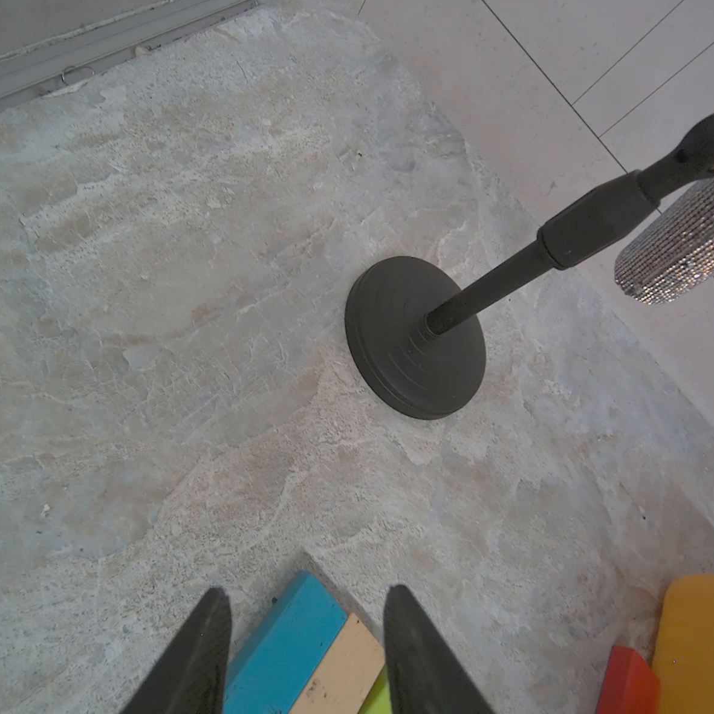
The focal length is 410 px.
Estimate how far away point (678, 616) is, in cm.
29.3
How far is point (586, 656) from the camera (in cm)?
26.9
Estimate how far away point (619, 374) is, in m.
0.381
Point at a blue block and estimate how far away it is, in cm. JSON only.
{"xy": [271, 667], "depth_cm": 18.1}
